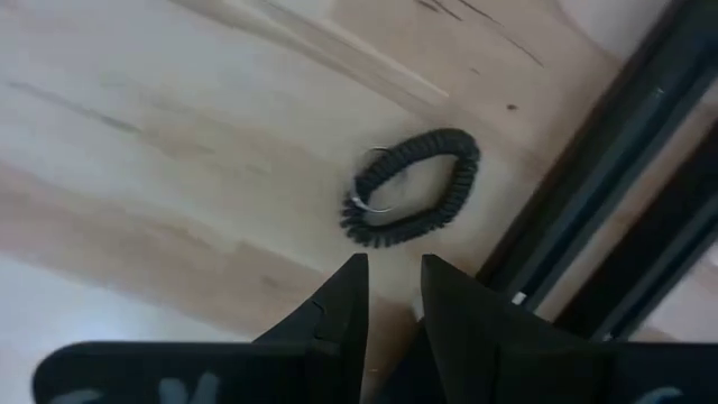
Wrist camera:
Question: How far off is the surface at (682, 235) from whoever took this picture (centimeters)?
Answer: 15.5 cm

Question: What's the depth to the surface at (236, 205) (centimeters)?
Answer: 14.2 cm

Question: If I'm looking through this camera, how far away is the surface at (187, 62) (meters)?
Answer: 0.122 m

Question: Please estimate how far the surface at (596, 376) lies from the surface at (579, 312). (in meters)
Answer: 0.155 m

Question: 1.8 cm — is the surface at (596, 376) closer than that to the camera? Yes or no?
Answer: No

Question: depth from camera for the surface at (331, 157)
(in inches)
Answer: 5.5 in

